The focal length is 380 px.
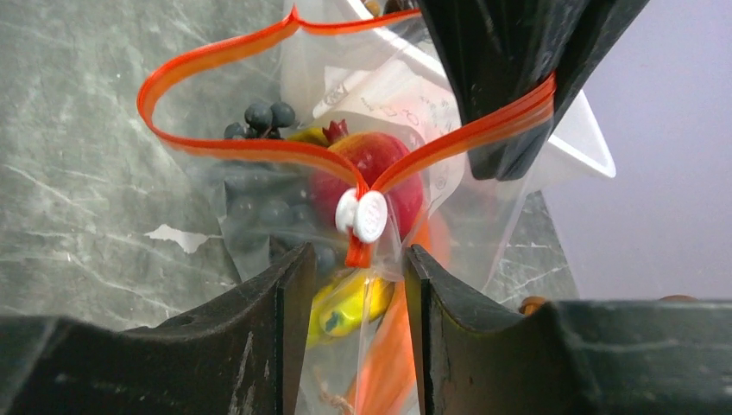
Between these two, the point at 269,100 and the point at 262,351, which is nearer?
the point at 262,351

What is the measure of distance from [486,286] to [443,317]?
0.393m

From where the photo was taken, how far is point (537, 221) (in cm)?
60.5

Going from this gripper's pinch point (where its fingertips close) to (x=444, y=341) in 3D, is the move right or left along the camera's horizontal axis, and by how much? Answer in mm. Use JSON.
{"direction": "right", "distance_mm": 17}

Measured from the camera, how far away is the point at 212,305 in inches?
3.36

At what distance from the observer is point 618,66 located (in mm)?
589

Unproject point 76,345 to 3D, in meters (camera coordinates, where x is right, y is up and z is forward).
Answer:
(-0.027, -0.012, 0.033)

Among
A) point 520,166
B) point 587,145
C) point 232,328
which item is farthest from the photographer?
point 587,145

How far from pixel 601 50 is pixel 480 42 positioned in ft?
0.114

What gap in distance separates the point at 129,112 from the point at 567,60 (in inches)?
11.32

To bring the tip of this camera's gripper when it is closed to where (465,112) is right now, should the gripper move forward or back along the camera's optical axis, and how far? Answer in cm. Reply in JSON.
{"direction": "back", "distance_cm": 1.9}

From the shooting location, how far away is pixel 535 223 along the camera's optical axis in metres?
0.599

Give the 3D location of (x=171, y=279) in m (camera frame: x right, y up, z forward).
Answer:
(-0.133, -0.049, 0.246)

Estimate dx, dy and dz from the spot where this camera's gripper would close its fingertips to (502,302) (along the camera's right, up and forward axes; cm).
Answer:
(16.7, -10.1, 31.4)

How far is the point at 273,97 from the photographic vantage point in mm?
362

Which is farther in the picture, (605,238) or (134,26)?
(605,238)

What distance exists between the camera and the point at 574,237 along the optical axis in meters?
0.617

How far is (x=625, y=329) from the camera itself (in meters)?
0.031

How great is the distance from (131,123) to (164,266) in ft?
0.358

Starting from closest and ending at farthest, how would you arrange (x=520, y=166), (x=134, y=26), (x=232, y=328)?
(x=232, y=328)
(x=520, y=166)
(x=134, y=26)

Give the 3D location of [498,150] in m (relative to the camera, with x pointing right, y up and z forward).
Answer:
(0.040, 0.017, 0.118)

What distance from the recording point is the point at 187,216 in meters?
0.268

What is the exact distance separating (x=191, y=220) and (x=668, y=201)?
1.981 ft

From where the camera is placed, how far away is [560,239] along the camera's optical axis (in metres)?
0.632

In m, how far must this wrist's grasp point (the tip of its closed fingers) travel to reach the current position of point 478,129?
0.067

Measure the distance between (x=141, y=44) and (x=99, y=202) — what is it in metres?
0.142

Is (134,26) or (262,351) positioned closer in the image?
(262,351)
